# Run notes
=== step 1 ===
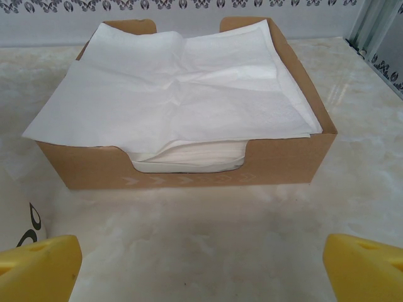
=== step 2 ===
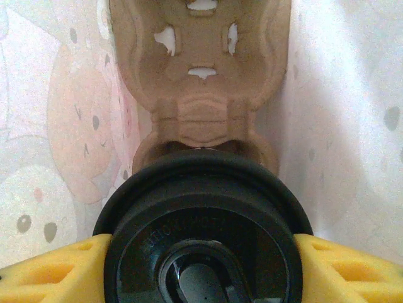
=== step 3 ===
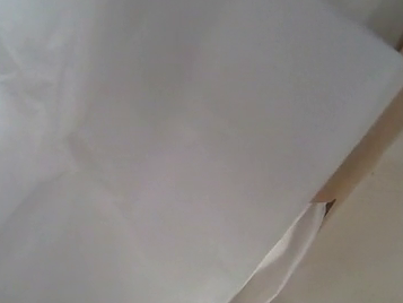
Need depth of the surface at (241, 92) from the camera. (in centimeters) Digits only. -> 12.3
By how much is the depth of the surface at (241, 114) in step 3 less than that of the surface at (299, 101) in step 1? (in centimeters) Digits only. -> 8.5
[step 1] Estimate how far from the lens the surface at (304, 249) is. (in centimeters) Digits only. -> 17.1
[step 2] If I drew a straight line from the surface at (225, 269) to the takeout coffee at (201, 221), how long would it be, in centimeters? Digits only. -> 1.7
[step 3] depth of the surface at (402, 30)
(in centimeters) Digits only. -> 9.5
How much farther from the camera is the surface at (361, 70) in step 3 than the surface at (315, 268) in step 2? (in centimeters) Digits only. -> 2.1
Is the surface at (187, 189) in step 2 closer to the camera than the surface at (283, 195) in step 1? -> yep
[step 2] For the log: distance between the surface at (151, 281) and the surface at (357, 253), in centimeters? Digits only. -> 6.4
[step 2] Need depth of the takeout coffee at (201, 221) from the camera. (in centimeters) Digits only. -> 7.4
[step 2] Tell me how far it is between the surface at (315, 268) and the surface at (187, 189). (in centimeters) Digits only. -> 4.4
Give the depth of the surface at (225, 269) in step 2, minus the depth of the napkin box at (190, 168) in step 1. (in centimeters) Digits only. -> -10.8
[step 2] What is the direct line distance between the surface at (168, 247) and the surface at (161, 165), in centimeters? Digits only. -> 2.6
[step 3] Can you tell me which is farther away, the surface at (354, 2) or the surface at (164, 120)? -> surface at (164, 120)
